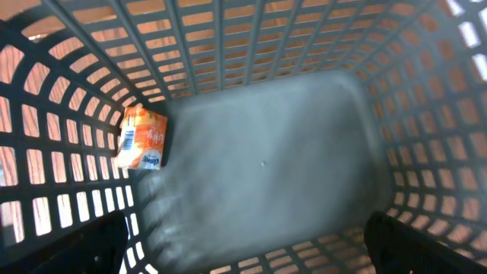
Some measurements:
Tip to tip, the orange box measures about 0.073 metres.
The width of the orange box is 0.050 metres.
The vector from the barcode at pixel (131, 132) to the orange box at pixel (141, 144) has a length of 0.019 metres.
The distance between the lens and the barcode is 0.299 metres.
